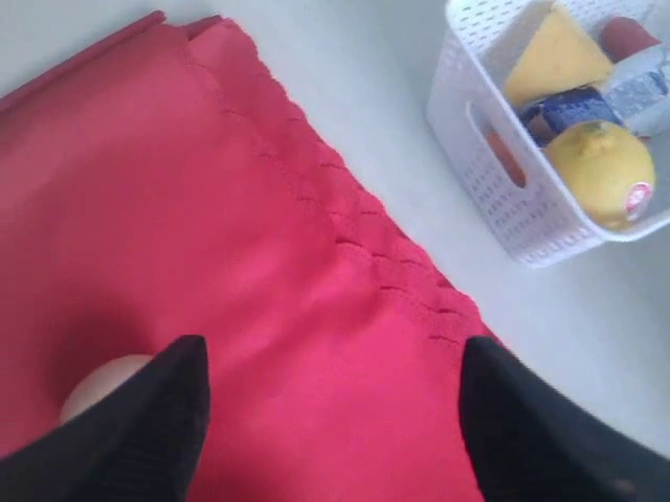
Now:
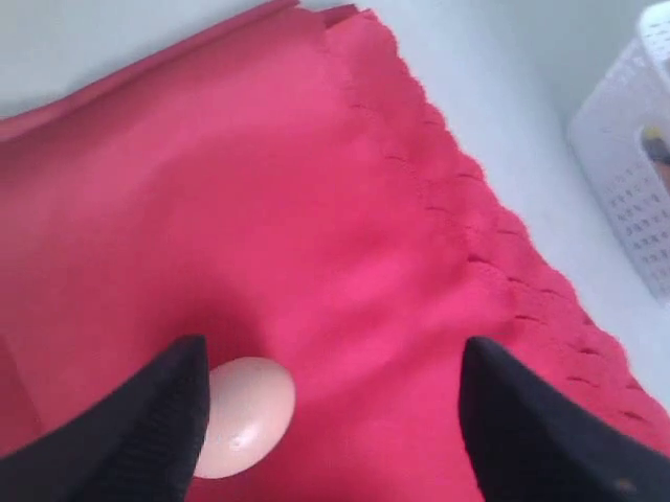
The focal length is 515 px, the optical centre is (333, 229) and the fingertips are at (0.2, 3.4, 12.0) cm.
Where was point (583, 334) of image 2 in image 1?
[440, 296]
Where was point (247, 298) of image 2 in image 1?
[137, 300]
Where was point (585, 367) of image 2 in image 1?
[444, 325]
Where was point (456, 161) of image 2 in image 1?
[319, 152]
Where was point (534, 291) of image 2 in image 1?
[395, 263]
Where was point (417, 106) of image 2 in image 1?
[280, 105]
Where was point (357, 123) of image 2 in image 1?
[228, 127]
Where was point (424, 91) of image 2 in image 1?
[285, 90]
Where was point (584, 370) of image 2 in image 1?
[443, 328]
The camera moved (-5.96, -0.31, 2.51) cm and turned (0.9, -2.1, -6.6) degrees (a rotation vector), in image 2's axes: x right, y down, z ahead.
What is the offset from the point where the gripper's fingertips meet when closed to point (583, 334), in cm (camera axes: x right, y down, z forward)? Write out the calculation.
Same point in image 1: (440, 296)
Lens distortion: small
Corrected for the turn = (440, 296) rotated by (-0.9, 2.1, 6.6) degrees = (451, 318)
Shift in x = 451 - 583 = -132 px
Pixels from centre = 451 - 333 = 118 px
Depth = (focal length * move right - pixels from centre * move ahead) / shift = (515 * (-5.96) - 118 * 2.51) / (-132) = (-3069.4 - 296.18) / (-132) = -3365.58 / (-132) = 25.5 cm
Right of the camera = (x - centre x) * depth / focal length = (583 - 333) * 25.5 / 515 = 12.4 cm
Down from the camera = (y - centre y) * depth / focal length = (334 - 229) * 25.5 / 515 = 5.2 cm
From the fingertips = (right, down, depth) - fingertips = (12.4, 5.2, 25.5) - (0.2, 3.4, 12.0) = (12.2, 1.8, 13.5) cm
Would the fingertips close on that exact spot? no
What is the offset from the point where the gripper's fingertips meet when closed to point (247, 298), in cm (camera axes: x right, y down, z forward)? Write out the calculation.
Same point in image 1: (137, 300)
Lens distortion: small
Corrected for the turn = (137, 300) rotated by (-0.9, 2.1, 6.6) degrees = (151, 286)
Shift in x = 151 - 247 = -96 px
Pixels from centre = 151 - 333 = -182 px
Depth = (focal length * move right - pixels from centre * move ahead) / shift = (515 * (-5.96) - (-182) * 2.51) / (-96) = (-3069.4 - (-456.82)) / (-96) = -2612.58 / (-96) = 27.2 cm
Right of the camera = (x - centre x) * depth / focal length = (247 - 333) * 27.2 / 515 = -4.5 cm
Down from the camera = (y - centre y) * depth / focal length = (298 - 229) * 27.2 / 515 = 3.6 cm
From the fingertips = (right, down, depth) - fingertips = (-4.5, 3.6, 27.2) - (0.2, 3.4, 12.0) = (-4.7, 0.2, 15.2) cm
Would the fingertips close on that exact spot? no
